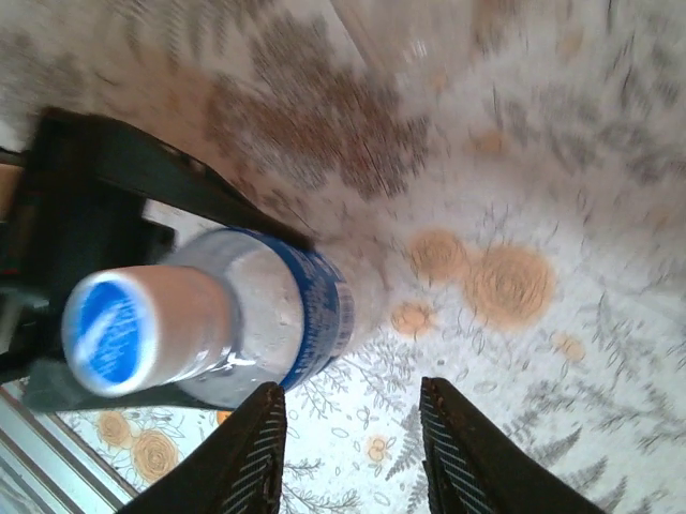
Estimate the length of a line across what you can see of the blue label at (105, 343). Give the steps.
Actual span ≈ 2.2 cm
Opposite edges: (102, 379), (113, 282)
Apparent span = √((113 - 102)² + (379 - 282)²) = 98 px
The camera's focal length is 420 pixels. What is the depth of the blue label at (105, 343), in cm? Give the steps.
Depth = focal length · actual span / apparent span = 420 · 2.2 / 98 = 9.4 cm
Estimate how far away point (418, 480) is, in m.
0.240
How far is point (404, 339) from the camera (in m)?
0.241
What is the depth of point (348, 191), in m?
0.250
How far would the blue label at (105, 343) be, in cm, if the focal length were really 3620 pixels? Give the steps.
Depth = focal length · actual span / apparent span = 3620 · 2.2 / 98 = 81.3 cm
